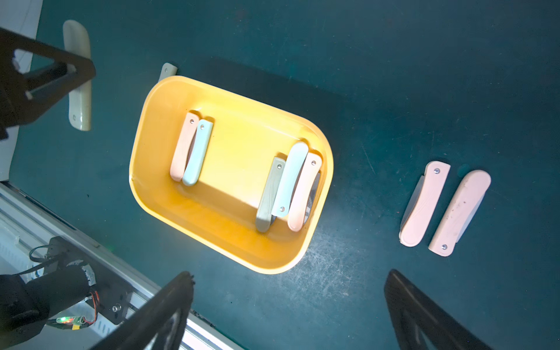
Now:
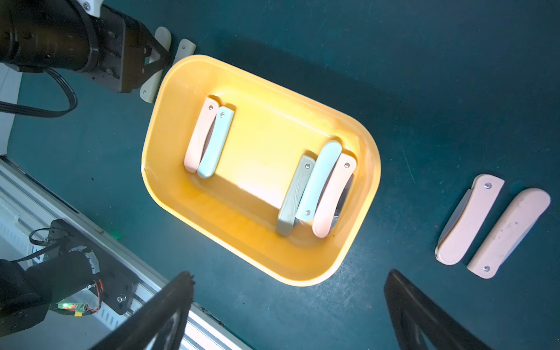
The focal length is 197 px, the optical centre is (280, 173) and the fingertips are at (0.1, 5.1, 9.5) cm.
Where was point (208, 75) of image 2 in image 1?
[186, 93]
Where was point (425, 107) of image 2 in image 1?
[377, 106]
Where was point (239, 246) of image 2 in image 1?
[224, 246]
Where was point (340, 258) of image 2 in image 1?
[306, 243]
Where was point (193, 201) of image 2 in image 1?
[179, 207]
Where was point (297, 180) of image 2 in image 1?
[271, 180]
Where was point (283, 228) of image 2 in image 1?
[261, 225]
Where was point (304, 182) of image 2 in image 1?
[277, 181]
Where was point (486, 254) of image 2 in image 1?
[442, 233]
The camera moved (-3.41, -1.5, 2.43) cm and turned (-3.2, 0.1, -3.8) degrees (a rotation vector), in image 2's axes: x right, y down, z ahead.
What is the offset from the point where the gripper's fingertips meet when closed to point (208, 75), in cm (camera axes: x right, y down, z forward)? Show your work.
Same point in image 1: (186, 93)
Lens distortion: small
With the camera's turn undone = (186, 93) rotated by (3.2, -0.1, 3.8) degrees = (189, 74)
Disparity in x = 189 - 208 = -19 px
Pixels from centre = 189 - 280 = -91 px
Depth = (focal length · move right - pixels from centre · move ahead) / disparity = (197 · (-3.41) - (-91) · 2.43) / (-19) = (-671.77 - (-221.13)) / (-19) = -450.64 / (-19) = 23.7 cm
Right of the camera ≈ -8.8 cm
Down from the camera ≈ -11.0 cm
From the fingertips = (right, down, depth) - fingertips = (-8.8, -11.0, 23.7) - (0.1, 5.1, 9.5) = (-8.9, -16.1, 14.2) cm
If I closed now, would that point be between the fingertips? no
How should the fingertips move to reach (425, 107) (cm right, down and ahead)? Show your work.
Same point in image 1: (377, 106)
Lens distortion: small
With the camera's turn undone = (377, 106) rotated by (3.2, -0.1, 3.8) degrees = (383, 100)
Disparity in x = 383 - 425 = -42 px
Pixels from centre = 383 - 280 = 103 px
Depth = (focal length · move right - pixels from centre · move ahead) / disparity = (197 · (-3.41) - 103 · 2.43) / (-42) = (-671.77 - 250.29) / (-42) = -922.06 / (-42) = 22.0 cm
Right of the camera ≈ 16.2 cm
Down from the camera ≈ -6.9 cm
From the fingertips = (right, down, depth) - fingertips = (16.2, -6.9, 22.0) - (0.1, 5.1, 9.5) = (16.1, -12.0, 12.5) cm
If I closed now, would that point be between the fingertips? no
